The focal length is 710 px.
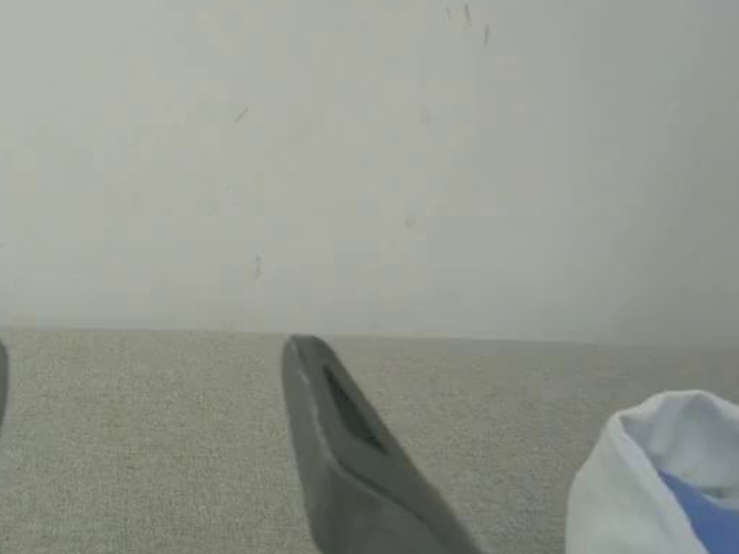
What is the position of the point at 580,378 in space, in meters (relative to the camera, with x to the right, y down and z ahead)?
(0.114, 0.057, 0.447)

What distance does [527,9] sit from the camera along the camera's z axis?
1.893 feet

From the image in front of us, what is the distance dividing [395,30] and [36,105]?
279 mm

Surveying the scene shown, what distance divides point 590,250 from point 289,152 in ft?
0.96

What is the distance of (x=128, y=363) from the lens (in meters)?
0.39

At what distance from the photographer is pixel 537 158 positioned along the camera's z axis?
0.64 metres

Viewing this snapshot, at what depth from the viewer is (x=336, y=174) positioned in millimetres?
594

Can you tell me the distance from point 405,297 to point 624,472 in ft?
1.50

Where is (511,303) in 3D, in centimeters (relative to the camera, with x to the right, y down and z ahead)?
(12.2, 2.4, 70.1)

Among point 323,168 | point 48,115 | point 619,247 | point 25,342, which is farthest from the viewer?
point 619,247

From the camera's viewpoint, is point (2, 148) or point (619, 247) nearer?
point (2, 148)

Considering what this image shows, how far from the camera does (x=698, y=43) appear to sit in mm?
633

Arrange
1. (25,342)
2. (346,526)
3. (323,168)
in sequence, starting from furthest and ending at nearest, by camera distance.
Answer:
1. (323,168)
2. (25,342)
3. (346,526)

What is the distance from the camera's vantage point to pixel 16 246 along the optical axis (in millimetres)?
540

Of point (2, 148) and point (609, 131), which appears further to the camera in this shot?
point (609, 131)

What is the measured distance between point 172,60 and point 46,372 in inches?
10.31

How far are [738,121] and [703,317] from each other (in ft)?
0.63

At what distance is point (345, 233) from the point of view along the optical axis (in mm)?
621

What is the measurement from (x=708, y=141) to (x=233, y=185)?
0.40 metres

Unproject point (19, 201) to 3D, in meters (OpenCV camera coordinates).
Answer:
(-0.279, -0.061, 0.525)

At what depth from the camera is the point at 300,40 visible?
0.53 meters

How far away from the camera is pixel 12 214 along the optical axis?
527 mm

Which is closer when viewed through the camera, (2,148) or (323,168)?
(2,148)
